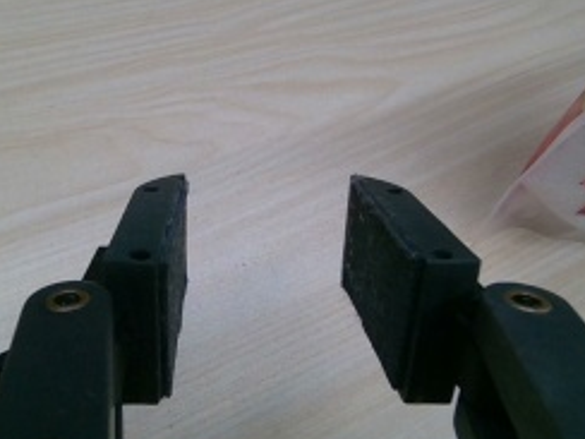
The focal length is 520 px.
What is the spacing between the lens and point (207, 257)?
16.7cm

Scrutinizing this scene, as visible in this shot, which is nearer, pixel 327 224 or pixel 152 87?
pixel 327 224

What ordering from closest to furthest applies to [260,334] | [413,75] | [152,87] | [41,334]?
[41,334], [260,334], [152,87], [413,75]

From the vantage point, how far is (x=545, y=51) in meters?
0.28

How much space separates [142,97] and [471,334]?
0.536 feet

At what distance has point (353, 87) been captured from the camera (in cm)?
23.4

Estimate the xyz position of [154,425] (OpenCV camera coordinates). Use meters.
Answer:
(-0.037, 0.055, 0.134)

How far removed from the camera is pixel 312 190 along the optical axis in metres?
0.19

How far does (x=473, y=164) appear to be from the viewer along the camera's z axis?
0.724 feet

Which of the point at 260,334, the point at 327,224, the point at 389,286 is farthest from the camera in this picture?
the point at 327,224

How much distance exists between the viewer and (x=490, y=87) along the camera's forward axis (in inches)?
10.01

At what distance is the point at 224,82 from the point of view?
0.22 m

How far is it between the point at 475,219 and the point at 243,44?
12.5 centimetres

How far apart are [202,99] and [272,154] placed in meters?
0.04

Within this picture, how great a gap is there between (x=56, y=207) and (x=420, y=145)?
5.66 inches

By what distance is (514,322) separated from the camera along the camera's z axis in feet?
0.24

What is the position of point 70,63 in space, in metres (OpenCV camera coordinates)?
(-0.092, -0.065, 0.206)

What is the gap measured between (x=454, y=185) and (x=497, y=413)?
14.5 centimetres

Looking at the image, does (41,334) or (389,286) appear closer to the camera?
(41,334)

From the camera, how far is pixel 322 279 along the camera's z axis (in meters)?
0.17

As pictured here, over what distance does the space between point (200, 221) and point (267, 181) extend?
31 mm

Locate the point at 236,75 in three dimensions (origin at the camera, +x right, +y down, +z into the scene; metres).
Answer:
(-0.025, -0.062, 0.222)
